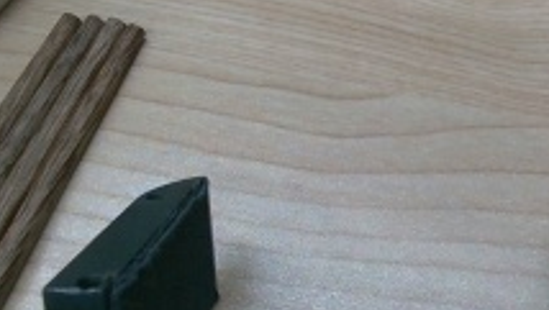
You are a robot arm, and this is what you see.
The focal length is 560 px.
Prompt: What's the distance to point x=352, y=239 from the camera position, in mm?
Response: About 107 mm from the camera.

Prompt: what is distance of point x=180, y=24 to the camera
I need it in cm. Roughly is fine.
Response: Looks like 14 cm.

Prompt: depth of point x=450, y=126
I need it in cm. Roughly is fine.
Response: About 12 cm from the camera.

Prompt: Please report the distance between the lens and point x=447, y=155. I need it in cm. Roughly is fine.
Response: Estimated at 11 cm.

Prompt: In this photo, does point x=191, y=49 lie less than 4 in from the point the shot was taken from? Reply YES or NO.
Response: NO.

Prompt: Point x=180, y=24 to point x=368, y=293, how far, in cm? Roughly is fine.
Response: I'd say 8 cm.

